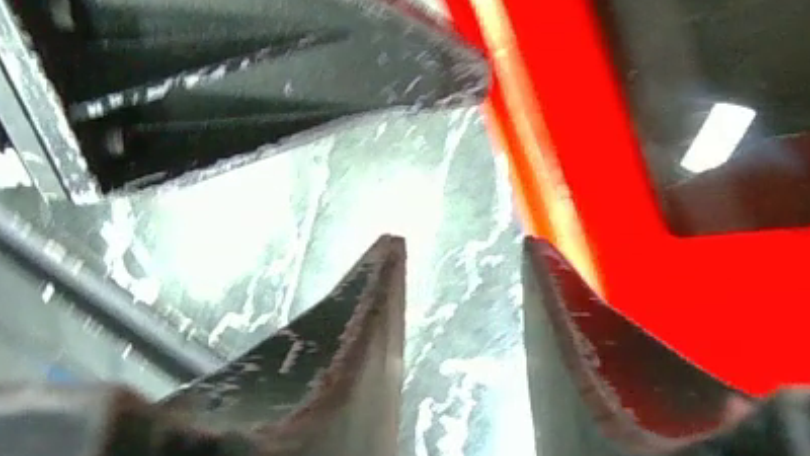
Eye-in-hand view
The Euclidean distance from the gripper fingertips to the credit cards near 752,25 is 8.0 centimeters.
